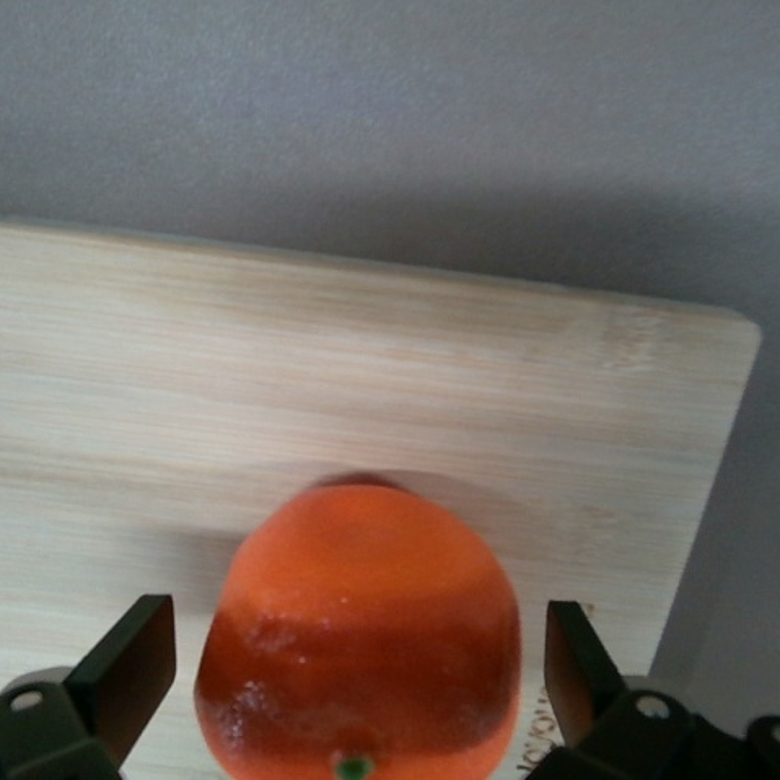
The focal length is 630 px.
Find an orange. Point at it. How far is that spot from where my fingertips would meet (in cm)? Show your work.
Where the fingertips would meet: pixel (361, 634), depth ≈ 16.4 cm
Orange: pixel (365, 657), depth ≈ 12.1 cm
Forward = object depth - fingertip depth = 12.1 - 16.4 = -4.3 cm
Right of the fingertips ≈ 0.4 cm
Down from the fingertips ≈ -1.2 cm
Distance = √(forward² + right² + down²) = √((-4.3)² + 0.4² + (-1.2)²) = 4.5 cm
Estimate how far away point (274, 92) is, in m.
0.146
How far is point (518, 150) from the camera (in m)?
0.150
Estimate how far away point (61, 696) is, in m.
0.109
